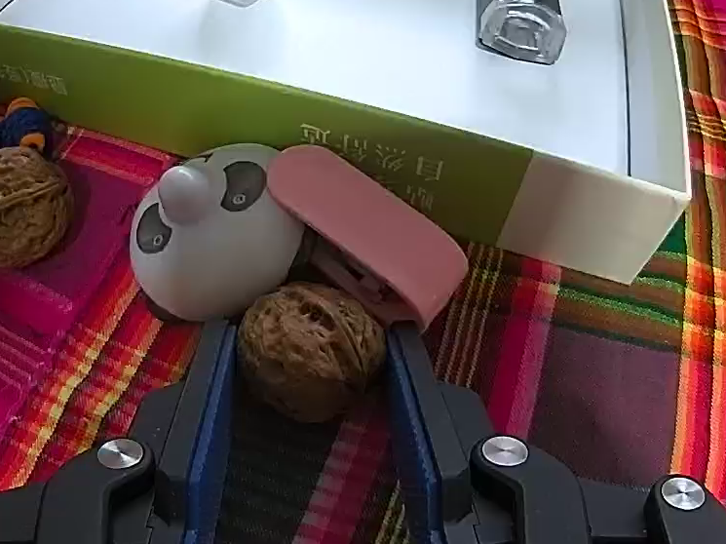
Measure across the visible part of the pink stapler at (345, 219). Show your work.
Physical size: about 4.8 cm
Edges: (273, 160), (447, 303)
Apparent size = sqrt((447 - 273)^2 + (303 - 160)^2) = 225 px
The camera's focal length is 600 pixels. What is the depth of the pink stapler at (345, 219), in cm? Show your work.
Depth = focal length * physical size / apparent size = 600 * 4.8 / 225 = 12.8 cm
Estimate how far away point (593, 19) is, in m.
0.201
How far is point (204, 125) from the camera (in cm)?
15.0
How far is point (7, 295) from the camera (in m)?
0.138
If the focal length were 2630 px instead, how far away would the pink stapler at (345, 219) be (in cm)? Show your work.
Depth = focal length * physical size / apparent size = 2630 * 4.8 / 225 = 56.1 cm
